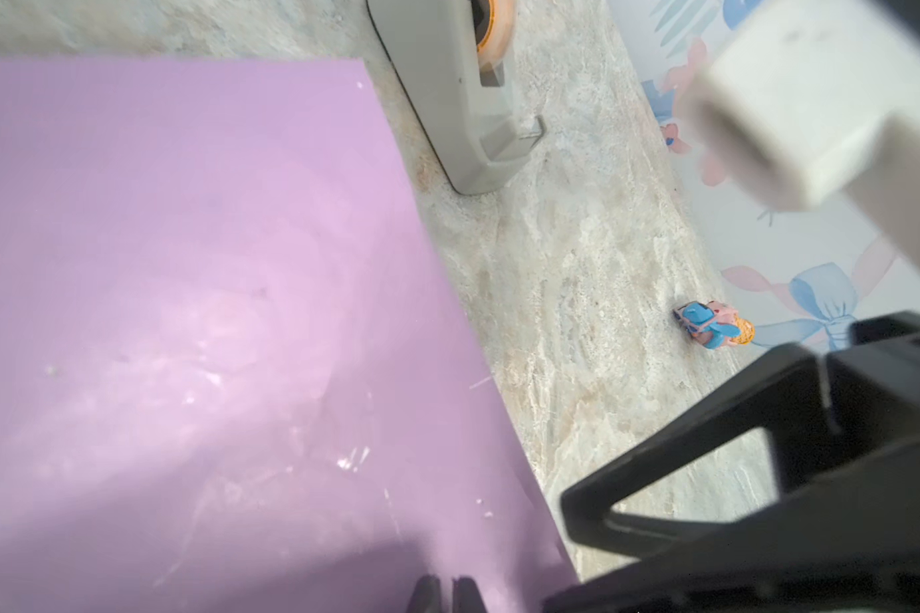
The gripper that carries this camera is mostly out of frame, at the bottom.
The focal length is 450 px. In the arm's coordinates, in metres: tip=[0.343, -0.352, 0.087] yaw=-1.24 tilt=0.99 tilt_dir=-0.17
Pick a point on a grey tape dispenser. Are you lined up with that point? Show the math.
Grey tape dispenser: at (456, 73)
Spot straight below the gripper: (304, 572)
Gap right in the image ≈ 0.041 m
Gap up in the image ≈ 0.215 m
Image right, in the arm's axes = (cos(yaw), sin(yaw)) = (cos(-1.24), sin(-1.24)) = (0.325, -0.946)
Image up, in the arm's axes = (-sin(yaw), cos(yaw)) = (0.946, 0.325)
Move = gap right × image right + gap up × image up = 0.041 × (0.325, -0.946) + 0.215 × (0.946, 0.325) = (0.217, 0.031) m
Target = tip + move = (0.343, -0.352) + (0.217, 0.031) = (0.560, -0.321) m
Distance to move = √(0.217² + 0.031²) = 0.219 m
Lined up (within 0.02 m)? 0.219 ≥ 0.02, so no
